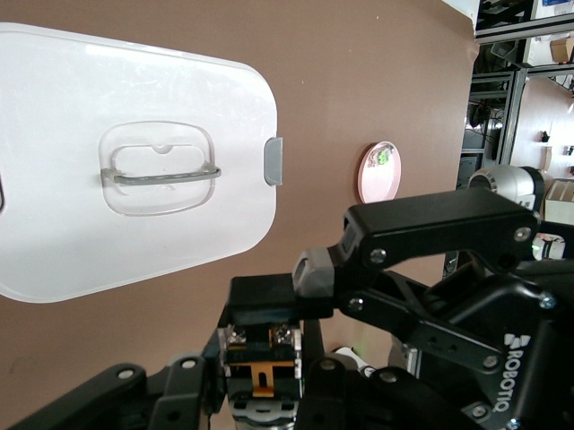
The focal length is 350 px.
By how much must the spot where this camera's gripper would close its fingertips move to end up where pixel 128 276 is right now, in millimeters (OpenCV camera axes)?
(-159, -2, 200)

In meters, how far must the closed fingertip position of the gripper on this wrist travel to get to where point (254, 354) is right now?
0.046

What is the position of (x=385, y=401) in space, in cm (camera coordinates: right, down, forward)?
(2.8, 5.4, 10.2)

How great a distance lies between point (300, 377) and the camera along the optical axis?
0.400ft

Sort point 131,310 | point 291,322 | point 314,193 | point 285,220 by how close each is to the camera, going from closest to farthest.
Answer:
point 291,322 → point 131,310 → point 285,220 → point 314,193

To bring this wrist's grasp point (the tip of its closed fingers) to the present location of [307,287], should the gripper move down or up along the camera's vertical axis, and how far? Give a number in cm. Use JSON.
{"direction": "up", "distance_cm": 3.9}

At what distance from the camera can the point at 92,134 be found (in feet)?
1.031

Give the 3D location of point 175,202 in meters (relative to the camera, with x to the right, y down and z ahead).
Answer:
(-0.127, -0.018, 0.384)

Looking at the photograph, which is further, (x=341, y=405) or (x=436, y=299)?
(x=436, y=299)

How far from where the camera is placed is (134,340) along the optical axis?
0.543 meters

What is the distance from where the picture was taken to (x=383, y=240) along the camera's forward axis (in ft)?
0.360

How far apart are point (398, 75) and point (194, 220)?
2.385 ft

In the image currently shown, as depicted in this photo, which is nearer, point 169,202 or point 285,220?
point 169,202

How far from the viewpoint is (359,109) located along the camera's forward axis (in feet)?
2.653

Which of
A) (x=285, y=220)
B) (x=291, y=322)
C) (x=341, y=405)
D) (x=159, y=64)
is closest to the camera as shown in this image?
(x=341, y=405)

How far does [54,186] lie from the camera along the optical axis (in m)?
0.301

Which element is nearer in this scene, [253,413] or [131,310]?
[253,413]

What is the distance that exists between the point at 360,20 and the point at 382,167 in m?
0.345

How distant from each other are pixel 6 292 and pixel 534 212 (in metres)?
0.376

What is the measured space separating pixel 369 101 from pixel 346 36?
0.163 m

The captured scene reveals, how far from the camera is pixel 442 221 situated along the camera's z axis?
11.0 cm

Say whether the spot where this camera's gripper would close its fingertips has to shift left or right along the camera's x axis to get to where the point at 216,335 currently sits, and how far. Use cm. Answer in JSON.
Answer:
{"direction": "left", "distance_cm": 2.0}

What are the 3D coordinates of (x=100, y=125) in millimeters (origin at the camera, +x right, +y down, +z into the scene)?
(-174, -86, 317)

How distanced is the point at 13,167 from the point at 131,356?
1.223 feet

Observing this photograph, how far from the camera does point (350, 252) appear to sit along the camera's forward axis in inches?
4.59

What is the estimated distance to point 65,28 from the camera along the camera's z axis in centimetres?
40.8

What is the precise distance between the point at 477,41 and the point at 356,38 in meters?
0.693
